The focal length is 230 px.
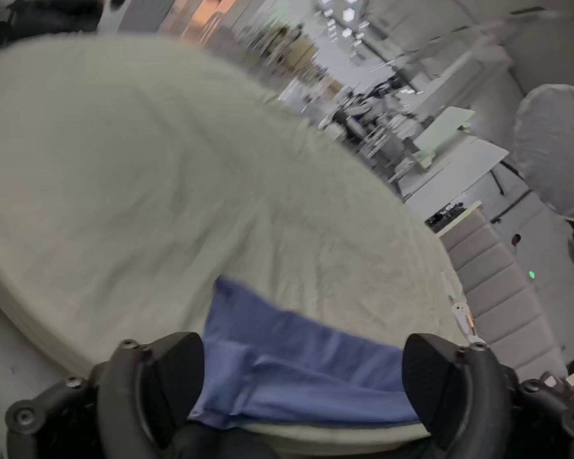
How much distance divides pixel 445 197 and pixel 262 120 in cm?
295.1

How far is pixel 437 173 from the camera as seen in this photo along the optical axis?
10.158ft

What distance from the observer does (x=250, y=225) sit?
34.5 cm

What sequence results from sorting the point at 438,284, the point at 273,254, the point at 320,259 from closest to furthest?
1. the point at 273,254
2. the point at 320,259
3. the point at 438,284

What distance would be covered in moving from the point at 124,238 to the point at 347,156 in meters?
0.985

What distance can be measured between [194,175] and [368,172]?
96.9cm

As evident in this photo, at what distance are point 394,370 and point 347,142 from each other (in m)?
3.897

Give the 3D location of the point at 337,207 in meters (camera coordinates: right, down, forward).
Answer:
(0.130, -0.057, 0.582)

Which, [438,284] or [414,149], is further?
[414,149]

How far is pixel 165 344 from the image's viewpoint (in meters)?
0.074

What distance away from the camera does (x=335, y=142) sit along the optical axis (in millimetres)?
1052

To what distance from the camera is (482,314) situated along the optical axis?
2.473ft

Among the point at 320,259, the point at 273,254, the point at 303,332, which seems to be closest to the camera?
the point at 303,332

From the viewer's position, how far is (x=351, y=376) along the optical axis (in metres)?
0.270

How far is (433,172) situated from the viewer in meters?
3.258

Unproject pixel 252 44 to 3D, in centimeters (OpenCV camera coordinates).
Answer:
(-104.9, -501.6, 487.1)

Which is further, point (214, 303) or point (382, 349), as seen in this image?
point (382, 349)

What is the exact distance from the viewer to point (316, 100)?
4757 mm

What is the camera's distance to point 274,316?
0.869 ft

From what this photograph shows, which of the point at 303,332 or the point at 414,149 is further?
the point at 414,149

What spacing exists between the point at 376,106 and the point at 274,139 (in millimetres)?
3832

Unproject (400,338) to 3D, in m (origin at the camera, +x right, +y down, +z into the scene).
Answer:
(0.230, 0.228, 0.398)

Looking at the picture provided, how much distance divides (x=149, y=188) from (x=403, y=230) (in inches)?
34.92
